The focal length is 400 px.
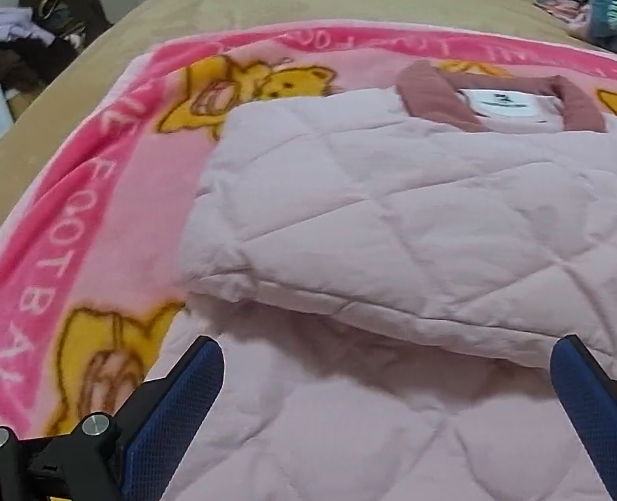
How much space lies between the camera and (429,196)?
23.1 centimetres

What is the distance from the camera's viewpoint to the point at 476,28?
67.3 centimetres

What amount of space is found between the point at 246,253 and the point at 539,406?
7.14 inches

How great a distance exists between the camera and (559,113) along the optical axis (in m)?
0.371

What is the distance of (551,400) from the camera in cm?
18.4

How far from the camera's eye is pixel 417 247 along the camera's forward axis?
197mm

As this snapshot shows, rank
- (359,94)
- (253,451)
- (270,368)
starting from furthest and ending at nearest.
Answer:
(359,94) > (270,368) > (253,451)

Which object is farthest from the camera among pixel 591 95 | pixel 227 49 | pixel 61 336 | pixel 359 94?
pixel 227 49

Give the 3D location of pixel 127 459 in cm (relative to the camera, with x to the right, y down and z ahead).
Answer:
(-3.9, 4.2, 6.8)

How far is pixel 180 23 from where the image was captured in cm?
79.5

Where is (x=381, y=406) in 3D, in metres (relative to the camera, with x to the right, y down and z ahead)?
(0.036, 0.083, 0.199)

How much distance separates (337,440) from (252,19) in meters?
0.823

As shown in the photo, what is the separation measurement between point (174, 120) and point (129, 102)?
0.227 feet

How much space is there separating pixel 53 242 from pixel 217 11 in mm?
744

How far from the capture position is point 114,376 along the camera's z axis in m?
0.248

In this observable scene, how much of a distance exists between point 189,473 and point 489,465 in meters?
0.152

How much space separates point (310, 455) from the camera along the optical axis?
18.6 centimetres

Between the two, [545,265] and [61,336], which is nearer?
[545,265]

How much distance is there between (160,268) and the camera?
30.9 centimetres

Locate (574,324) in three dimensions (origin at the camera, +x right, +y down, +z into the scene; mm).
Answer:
(132, 40, 169)

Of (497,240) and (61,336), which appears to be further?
(61,336)

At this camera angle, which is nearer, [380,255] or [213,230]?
[380,255]

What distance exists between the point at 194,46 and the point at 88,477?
2.208 feet
